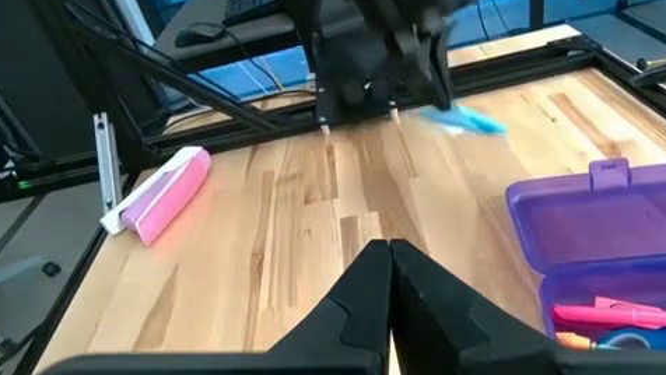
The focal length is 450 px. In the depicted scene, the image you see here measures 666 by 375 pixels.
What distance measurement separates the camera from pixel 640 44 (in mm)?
2475

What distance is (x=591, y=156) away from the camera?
0.503m

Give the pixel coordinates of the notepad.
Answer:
(466, 122)

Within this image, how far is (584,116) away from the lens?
1.851 feet

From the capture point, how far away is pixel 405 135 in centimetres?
63.3

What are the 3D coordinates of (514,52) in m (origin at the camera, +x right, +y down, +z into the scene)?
(0.295, -0.220, 0.719)

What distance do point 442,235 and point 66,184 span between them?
623 mm

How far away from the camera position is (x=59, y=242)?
2140 mm

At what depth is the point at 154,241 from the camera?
0.569 metres

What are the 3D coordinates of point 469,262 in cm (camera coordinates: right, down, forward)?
(13.0, 7.1, 42.5)

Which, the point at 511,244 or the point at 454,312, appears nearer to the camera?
the point at 454,312

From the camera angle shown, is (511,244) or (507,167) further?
(507,167)

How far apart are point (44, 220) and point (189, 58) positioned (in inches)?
72.81

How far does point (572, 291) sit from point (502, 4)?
3.301 meters

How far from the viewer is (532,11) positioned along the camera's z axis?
2583 mm

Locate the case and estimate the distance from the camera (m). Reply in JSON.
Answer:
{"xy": [655, 242], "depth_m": 0.388}

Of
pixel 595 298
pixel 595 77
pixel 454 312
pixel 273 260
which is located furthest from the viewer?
pixel 595 77

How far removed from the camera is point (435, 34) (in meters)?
0.394

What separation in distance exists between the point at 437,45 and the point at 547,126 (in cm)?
25.2
